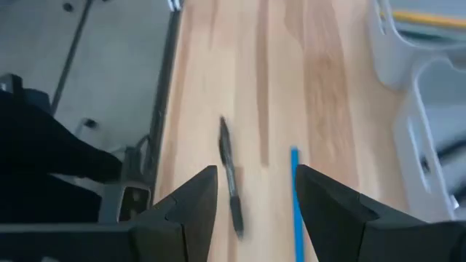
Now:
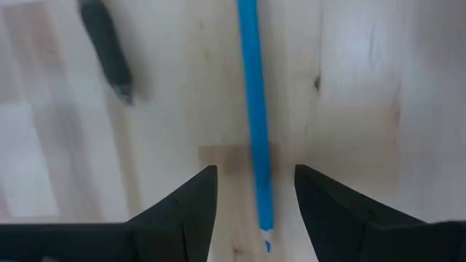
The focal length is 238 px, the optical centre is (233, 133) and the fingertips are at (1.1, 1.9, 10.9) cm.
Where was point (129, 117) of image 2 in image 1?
[239, 249]
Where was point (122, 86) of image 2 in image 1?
[240, 231]
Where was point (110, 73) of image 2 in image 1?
[237, 225]
